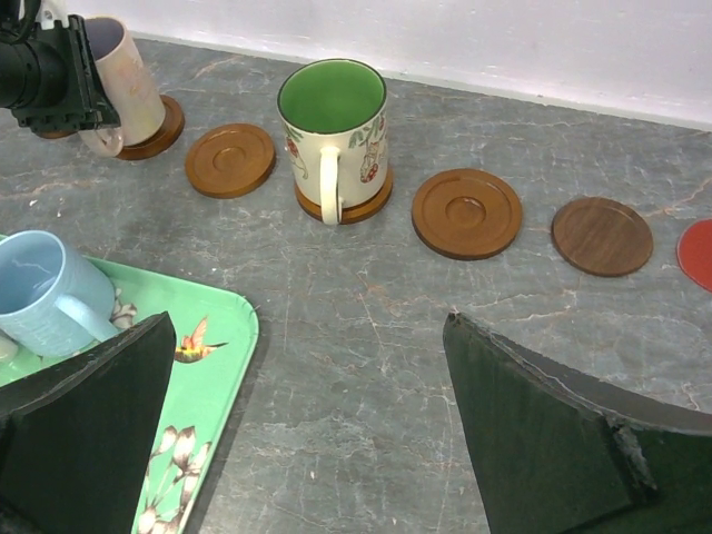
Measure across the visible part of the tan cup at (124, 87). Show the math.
Actual size: about 13.0 cm
Endpoints: (121, 151), (127, 30)
Apparent size = sqrt((127 - 121)^2 + (151 - 30)^2) = 121 px
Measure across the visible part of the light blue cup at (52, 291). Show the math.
Actual size: about 9.2 cm
Endpoints: (15, 339), (80, 256)
Apparent size = sqrt((80 - 15)^2 + (339 - 256)^2) = 105 px
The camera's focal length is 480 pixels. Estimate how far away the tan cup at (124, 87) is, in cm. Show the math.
Depth = focal length * actual size / apparent size = 480 * 13.0 / 121 = 51.6 cm
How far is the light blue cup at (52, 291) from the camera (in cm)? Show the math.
Depth = focal length * actual size / apparent size = 480 * 9.2 / 105 = 42.1 cm
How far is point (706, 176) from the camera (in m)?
0.49
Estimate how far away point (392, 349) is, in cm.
44.0
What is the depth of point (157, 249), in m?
0.53
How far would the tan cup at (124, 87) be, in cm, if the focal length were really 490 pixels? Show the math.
Depth = focal length * actual size / apparent size = 490 * 13.0 / 121 = 52.6 cm
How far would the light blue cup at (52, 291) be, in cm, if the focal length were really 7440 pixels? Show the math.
Depth = focal length * actual size / apparent size = 7440 * 9.2 / 105 = 651.9 cm
